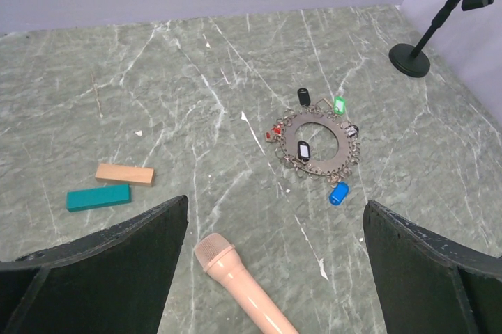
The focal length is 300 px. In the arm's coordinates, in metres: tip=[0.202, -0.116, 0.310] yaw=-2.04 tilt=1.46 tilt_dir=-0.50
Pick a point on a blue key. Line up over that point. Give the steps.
Blue key: pixel (340, 191)
Where the gripper would land: (225, 299)
Error right in the image ≈ 0.173 m
Error up in the image ≈ 0.179 m
Image right, in the arm's axes = (cos(yaw), sin(yaw)) = (cos(-2.04), sin(-2.04)) = (-0.452, -0.892)
Image up, in the arm's axes = (-sin(yaw), cos(yaw)) = (0.892, -0.452)
Move = error right * image right + error up * image up = 0.173 * (-0.452, -0.892) + 0.179 * (0.892, -0.452) = (0.081, -0.235) m
Target = tip + move = (0.202, -0.116) + (0.081, -0.235) = (0.283, -0.351) m
Length of the move = sqrt(0.081^2 + (-0.235)^2) = 0.249 m
Lined up before the move (within 0.02 m)? 0.249 >= 0.02, so no
